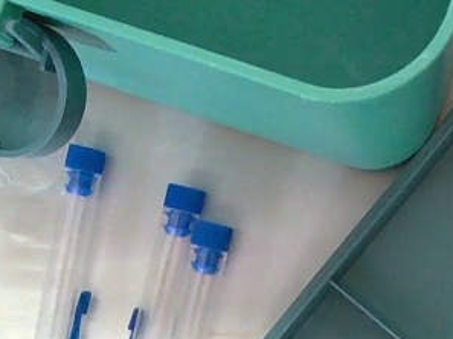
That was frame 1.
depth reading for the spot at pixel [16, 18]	15 centimetres
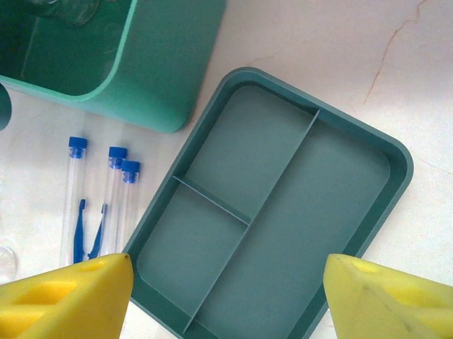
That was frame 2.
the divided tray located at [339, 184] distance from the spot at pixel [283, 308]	11 centimetres
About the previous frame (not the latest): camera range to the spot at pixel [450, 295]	21 centimetres
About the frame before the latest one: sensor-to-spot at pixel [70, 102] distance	15 centimetres
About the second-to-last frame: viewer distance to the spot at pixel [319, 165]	24 centimetres
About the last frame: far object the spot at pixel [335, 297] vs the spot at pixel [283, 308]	the spot at pixel [283, 308]
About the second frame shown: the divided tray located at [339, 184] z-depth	22 centimetres
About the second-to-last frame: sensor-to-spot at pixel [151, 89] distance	21 centimetres
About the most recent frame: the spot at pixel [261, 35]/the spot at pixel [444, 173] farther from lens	the spot at pixel [261, 35]
